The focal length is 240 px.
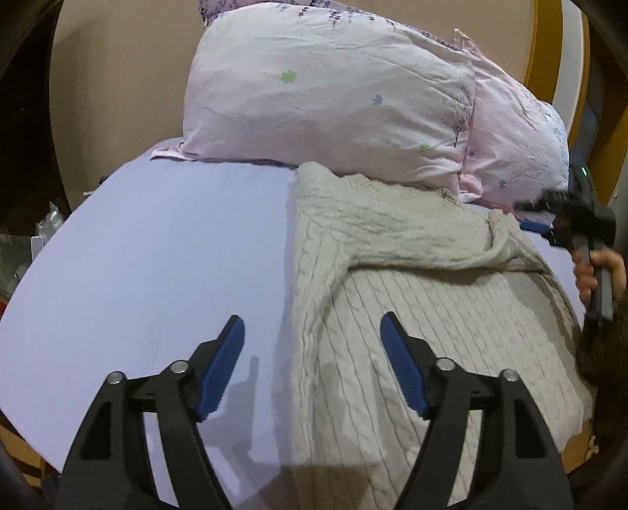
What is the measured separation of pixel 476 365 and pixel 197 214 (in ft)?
1.066

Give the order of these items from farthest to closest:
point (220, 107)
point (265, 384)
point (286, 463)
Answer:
1. point (220, 107)
2. point (265, 384)
3. point (286, 463)

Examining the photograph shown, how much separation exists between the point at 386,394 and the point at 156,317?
0.576 feet

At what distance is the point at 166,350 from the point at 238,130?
0.320 metres

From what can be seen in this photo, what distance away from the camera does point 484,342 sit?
0.588ft

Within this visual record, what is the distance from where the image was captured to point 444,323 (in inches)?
7.59

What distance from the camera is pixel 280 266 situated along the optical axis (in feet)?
0.708

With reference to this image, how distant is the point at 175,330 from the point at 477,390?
18.2 centimetres

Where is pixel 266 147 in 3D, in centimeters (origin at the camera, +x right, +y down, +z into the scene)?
(-7.4, -16.8, 34.5)

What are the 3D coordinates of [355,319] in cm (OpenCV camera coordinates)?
(3.2, 4.9, 18.3)

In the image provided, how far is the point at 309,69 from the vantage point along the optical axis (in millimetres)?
278

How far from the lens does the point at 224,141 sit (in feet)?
1.099

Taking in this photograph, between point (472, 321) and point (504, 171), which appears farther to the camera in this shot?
point (504, 171)

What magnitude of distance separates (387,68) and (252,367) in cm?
42.0

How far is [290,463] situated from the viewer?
99 millimetres

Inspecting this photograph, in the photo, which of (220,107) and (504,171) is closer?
(220,107)

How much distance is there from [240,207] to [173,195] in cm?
10.2

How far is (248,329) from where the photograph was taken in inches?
6.51

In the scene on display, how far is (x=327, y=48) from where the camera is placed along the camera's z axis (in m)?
0.264

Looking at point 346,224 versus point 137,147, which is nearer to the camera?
point 346,224

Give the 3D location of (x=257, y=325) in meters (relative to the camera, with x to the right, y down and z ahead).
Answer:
(-0.041, 0.051, 0.169)

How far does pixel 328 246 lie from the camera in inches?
8.16

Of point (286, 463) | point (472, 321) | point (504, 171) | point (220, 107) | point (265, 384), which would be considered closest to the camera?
point (286, 463)
